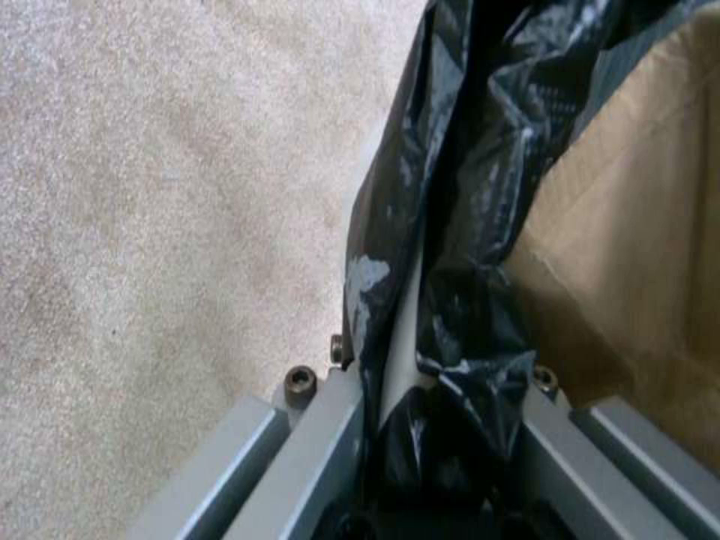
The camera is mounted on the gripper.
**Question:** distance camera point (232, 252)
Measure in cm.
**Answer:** 43.8cm

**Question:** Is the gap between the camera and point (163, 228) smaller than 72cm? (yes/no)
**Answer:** yes

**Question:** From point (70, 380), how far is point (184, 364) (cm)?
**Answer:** 9.7cm

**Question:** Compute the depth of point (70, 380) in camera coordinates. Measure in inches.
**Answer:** 12.3in

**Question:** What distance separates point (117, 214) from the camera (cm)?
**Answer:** 34.9cm

